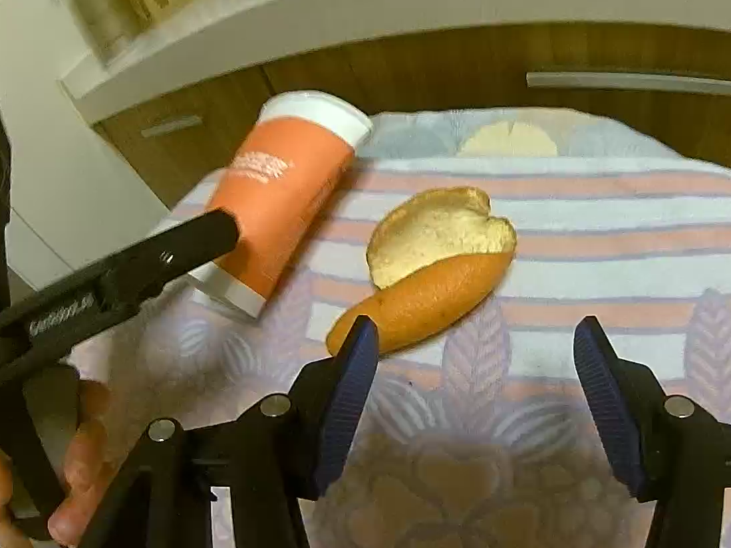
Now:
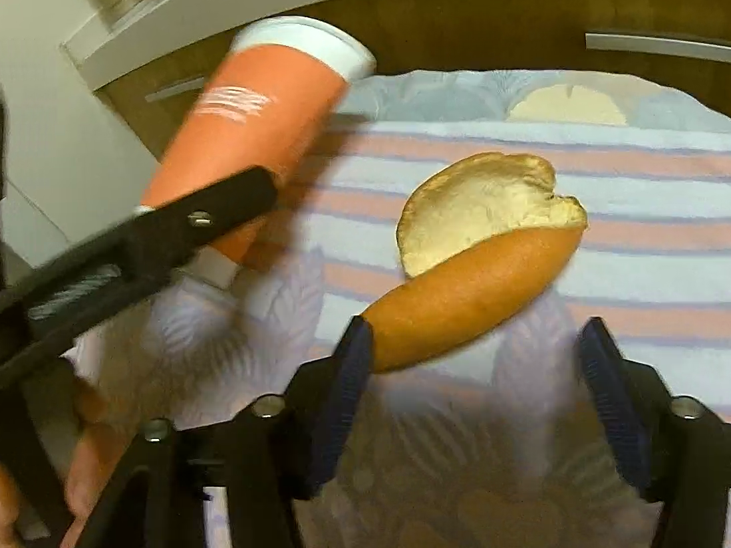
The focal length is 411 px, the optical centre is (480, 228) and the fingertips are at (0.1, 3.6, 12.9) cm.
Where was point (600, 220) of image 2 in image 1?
[533, 236]
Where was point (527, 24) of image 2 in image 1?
[480, 65]
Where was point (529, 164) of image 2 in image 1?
[470, 195]
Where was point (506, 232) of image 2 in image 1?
[452, 249]
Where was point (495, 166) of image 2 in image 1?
[442, 198]
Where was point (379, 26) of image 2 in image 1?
[353, 72]
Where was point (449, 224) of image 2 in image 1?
[407, 243]
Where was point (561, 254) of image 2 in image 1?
[497, 265]
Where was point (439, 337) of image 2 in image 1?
[404, 335]
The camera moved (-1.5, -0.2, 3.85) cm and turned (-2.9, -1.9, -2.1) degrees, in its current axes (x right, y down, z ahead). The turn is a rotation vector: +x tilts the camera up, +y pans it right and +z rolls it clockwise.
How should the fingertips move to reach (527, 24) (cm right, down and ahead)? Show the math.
Match in image 1: (480, 65)
Lens distortion: too large to triangulate
Depth by eye ≈ 21.7 cm
Right of the camera ≈ 2.8 cm
Down from the camera ≈ -11.9 cm
From the fingertips = (right, down, depth) - fingertips = (2.8, -11.9, 21.7) - (0.1, 3.6, 12.9) = (2.7, -15.5, 8.8) cm
Between the fingers? no
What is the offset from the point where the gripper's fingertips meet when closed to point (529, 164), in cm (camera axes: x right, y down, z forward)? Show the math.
Match in image 1: (470, 195)
Lens distortion: small
With the camera's turn undone = (470, 195) rotated by (2.9, 1.9, 2.1) degrees = (485, 174)
Shift in x = 485 - 529 = -44 px
Pixels from centre = 485 - 480 = 5 px
Depth = (focal length × move right - pixels from centre × move ahead) / shift = (411 × (-1.5) - 5 × 3.85) / (-44) = (-616.5 - 19.25) / (-44) = -635.75 / (-44) = 14.4 cm
Right of the camera = (x - centre x) × depth / focal length = (529 - 480) × 14.4 / 411 = 1.7 cm
Down from the camera = (y - centre y) × depth / focal length = (164 - 228) × 14.4 / 411 = -2.2 cm
From the fingertips = (right, down, depth) - fingertips = (1.7, -2.2, 14.4) - (0.1, 3.6, 12.9) = (1.6, -5.8, 1.5) cm
Between the fingers? no
